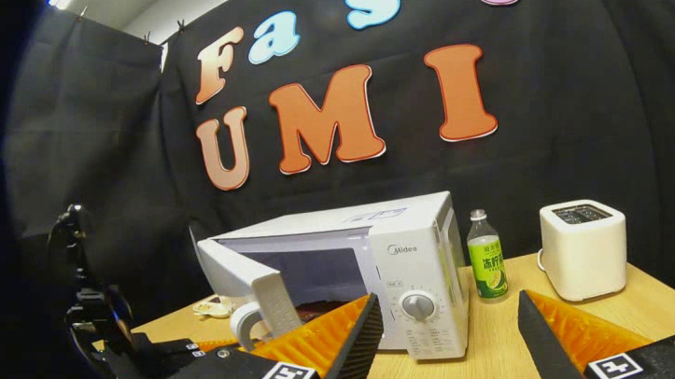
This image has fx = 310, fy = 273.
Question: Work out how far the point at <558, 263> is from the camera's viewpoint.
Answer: It's 39.0 centimeters away.

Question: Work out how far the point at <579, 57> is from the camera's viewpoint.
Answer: It's 54.1 centimeters away.

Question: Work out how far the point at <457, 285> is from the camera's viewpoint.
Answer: It's 37.3 centimeters away.

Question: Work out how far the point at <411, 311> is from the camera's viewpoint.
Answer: It's 33.4 centimeters away.

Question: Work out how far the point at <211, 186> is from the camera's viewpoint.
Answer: It's 112.8 centimeters away.

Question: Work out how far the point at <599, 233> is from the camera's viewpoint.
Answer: It's 31.4 centimeters away.

